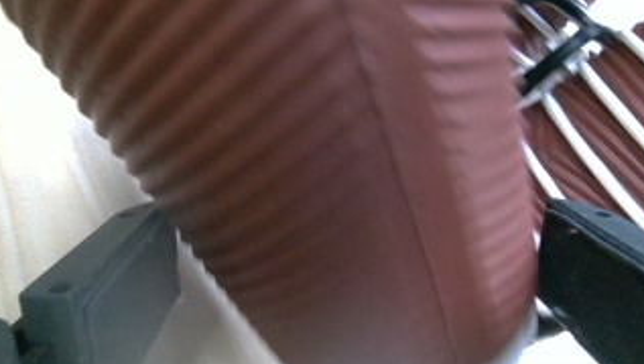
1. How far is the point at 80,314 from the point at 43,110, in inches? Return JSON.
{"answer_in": 4.6}
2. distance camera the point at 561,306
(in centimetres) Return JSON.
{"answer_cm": 8.4}
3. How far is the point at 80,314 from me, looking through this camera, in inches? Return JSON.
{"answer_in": 2.4}
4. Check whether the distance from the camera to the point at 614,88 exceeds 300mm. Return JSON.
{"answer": false}
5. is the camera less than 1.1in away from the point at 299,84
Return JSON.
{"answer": false}
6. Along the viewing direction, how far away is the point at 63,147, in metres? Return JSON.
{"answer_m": 0.145}
